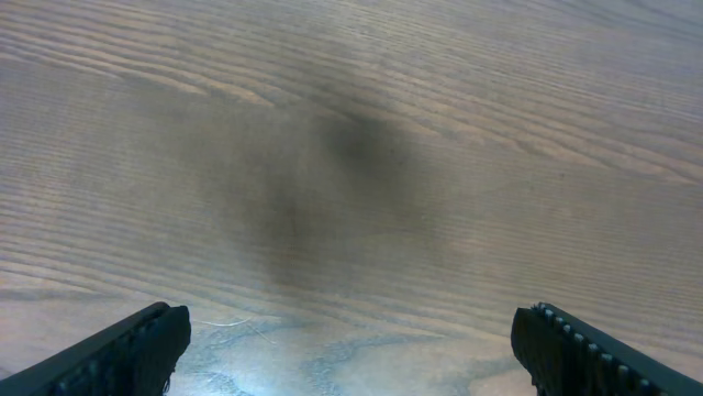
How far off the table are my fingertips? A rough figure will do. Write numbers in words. one hundred ninety-nine millimetres
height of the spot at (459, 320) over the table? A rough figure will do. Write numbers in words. zero millimetres
